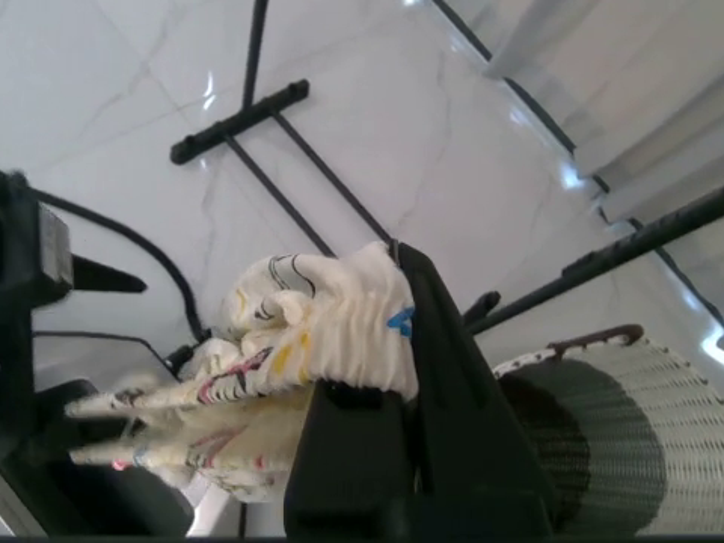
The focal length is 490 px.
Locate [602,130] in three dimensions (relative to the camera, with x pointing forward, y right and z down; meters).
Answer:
(1.374, 0.670, -0.393)

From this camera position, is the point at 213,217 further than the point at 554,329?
No

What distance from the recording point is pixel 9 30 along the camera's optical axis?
1.063 m

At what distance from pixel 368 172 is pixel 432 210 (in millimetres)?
189

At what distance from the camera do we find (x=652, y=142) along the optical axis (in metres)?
1.255

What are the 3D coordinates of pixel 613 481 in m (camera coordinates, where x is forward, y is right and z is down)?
(0.916, 0.468, 0.392)

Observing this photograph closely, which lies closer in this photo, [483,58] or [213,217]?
[213,217]

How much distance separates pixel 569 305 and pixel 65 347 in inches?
45.04

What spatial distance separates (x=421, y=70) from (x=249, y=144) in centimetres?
58.2

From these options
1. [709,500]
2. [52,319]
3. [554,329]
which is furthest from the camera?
[554,329]

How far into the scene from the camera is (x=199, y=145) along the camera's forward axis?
1094mm

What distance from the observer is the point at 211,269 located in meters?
1.030

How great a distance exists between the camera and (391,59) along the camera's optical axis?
139.6cm

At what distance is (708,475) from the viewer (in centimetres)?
78.8

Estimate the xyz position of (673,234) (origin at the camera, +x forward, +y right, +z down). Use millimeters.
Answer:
(571, 360, -43)

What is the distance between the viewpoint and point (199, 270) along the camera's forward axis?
1.021m

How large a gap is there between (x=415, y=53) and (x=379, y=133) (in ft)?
1.078

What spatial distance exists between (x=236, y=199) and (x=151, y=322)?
329 mm

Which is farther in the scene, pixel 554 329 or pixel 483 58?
pixel 483 58

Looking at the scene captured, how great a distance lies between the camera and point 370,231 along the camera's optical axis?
1182 mm

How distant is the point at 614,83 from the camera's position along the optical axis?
128.1 centimetres

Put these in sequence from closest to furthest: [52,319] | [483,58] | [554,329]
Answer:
1. [52,319]
2. [554,329]
3. [483,58]

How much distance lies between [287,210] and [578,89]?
0.883m
